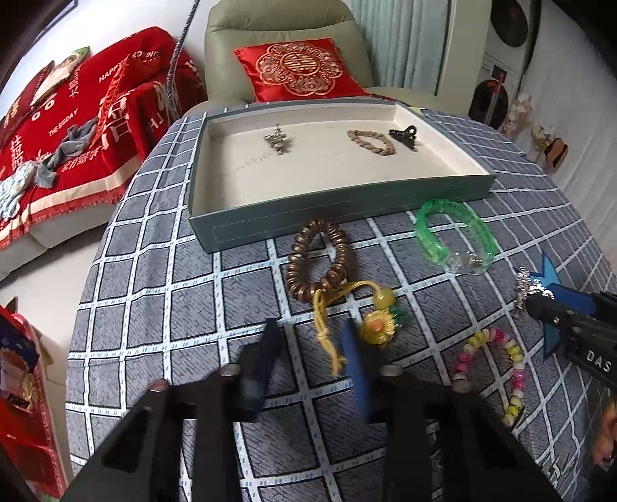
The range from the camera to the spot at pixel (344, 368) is 116 mm.
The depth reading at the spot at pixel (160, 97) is 583 mm.
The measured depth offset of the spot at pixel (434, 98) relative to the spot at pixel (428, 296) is 548 mm.
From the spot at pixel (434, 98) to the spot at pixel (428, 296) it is 973 mm.
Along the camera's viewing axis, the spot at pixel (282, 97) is 631 mm out.
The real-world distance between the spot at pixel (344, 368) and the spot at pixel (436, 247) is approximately 105 mm.
